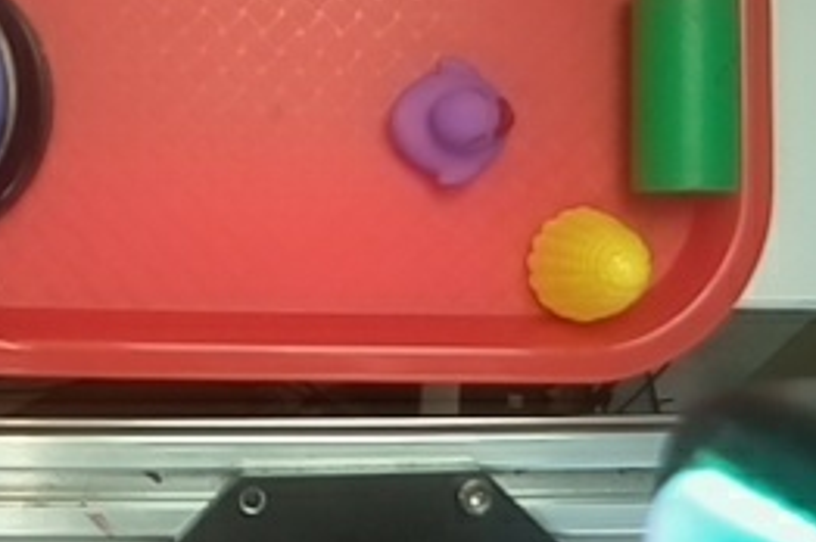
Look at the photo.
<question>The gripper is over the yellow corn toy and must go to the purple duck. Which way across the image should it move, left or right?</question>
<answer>left</answer>
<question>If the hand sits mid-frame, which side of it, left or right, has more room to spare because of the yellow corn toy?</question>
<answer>left</answer>
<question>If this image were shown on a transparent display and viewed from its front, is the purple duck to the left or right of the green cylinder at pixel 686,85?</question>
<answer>left</answer>
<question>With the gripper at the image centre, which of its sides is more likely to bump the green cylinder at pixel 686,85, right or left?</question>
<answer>right</answer>
